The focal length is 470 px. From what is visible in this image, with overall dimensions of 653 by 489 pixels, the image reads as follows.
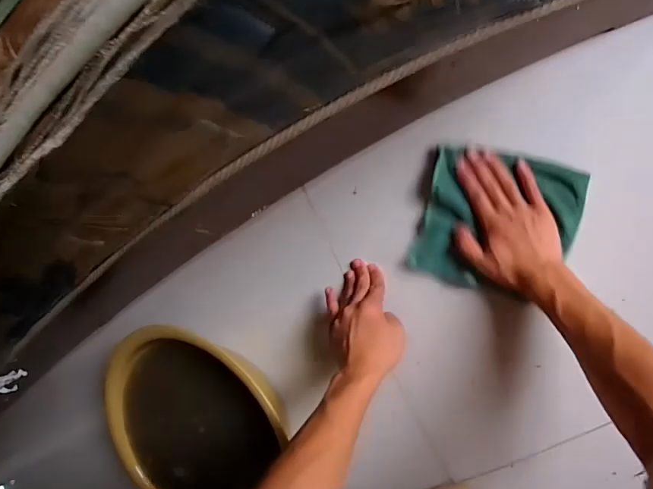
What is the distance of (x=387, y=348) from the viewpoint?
1.625ft

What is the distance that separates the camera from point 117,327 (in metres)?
0.787

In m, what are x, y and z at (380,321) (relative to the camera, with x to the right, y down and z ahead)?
(0.059, 0.086, 0.507)

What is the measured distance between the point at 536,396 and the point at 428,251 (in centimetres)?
23.2

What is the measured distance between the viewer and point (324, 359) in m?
0.627

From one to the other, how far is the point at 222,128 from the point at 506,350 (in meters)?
0.423

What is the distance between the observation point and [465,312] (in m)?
0.542

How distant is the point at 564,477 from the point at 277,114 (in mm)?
573

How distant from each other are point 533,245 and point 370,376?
228 millimetres

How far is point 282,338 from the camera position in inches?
25.74

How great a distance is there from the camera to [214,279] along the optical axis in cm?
69.1

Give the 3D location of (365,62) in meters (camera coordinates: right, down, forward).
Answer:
(0.020, -0.111, 0.268)

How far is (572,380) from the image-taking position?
0.510 m

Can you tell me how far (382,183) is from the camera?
58.4 centimetres

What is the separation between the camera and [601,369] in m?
0.362

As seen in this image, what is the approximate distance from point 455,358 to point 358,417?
179mm

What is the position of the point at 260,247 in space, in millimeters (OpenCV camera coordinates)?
(-93, 4, 657)
